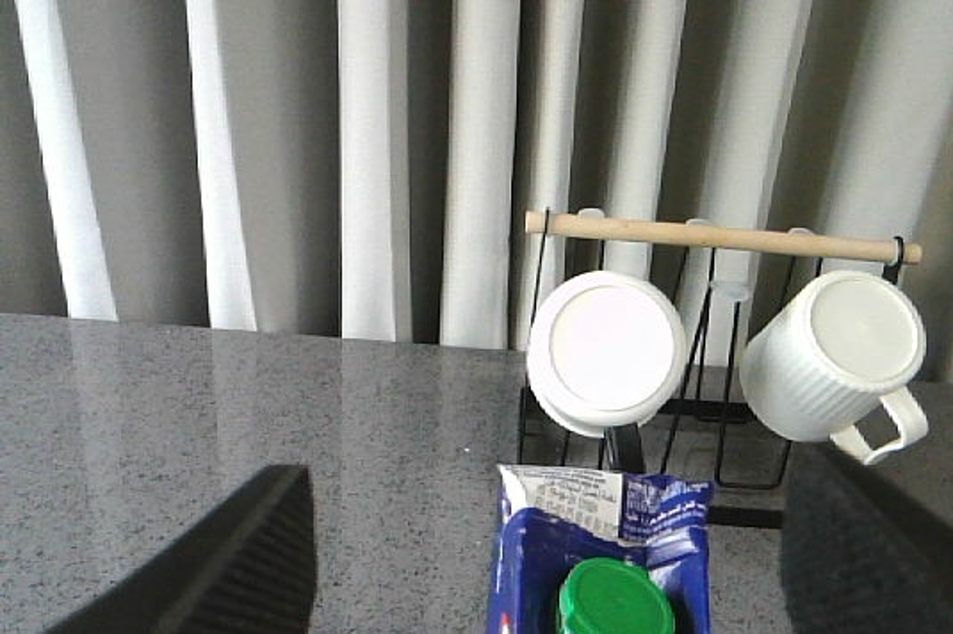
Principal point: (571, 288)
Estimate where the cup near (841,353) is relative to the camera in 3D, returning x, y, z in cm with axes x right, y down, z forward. (15.0, 3.6, 48.4)
